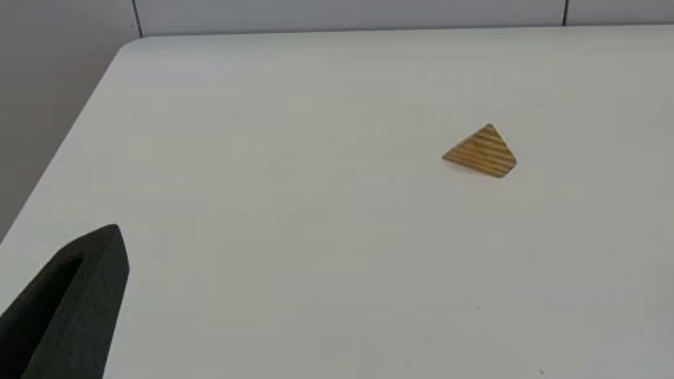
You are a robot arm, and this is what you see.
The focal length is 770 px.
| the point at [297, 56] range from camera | 70.4 centimetres |
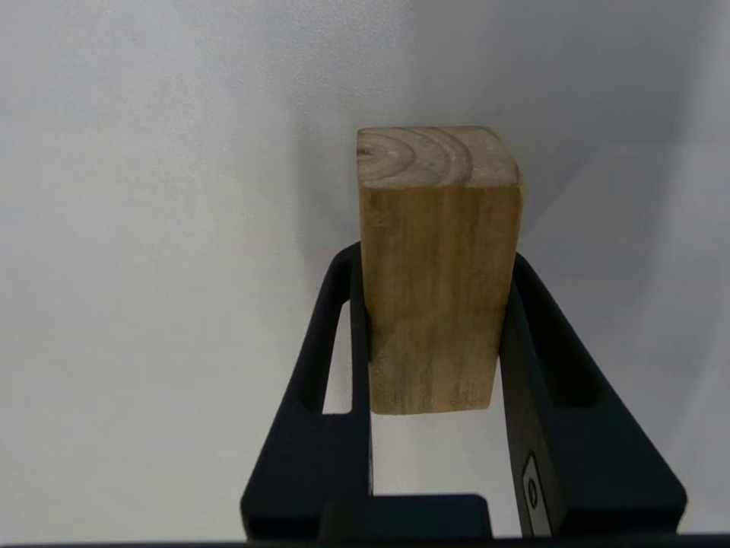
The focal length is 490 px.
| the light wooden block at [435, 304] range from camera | 9.6 centimetres |
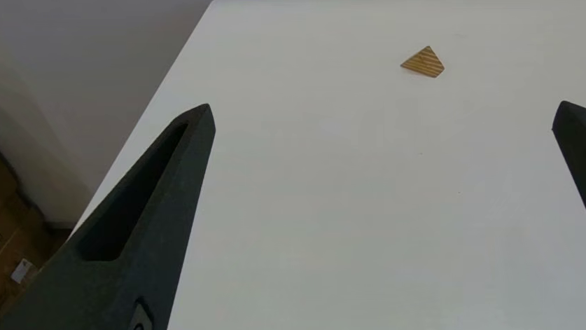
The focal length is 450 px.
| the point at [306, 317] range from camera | 31.5 centimetres |
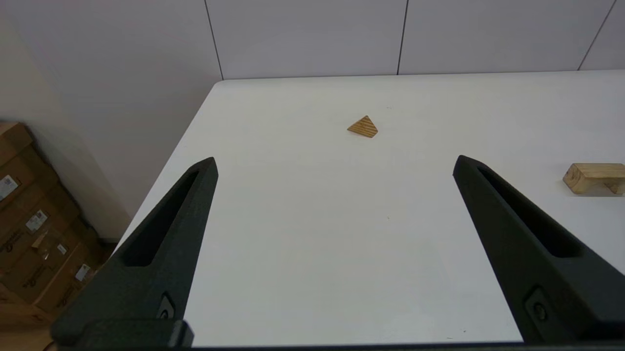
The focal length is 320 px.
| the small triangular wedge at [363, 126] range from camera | 54.7 centimetres |
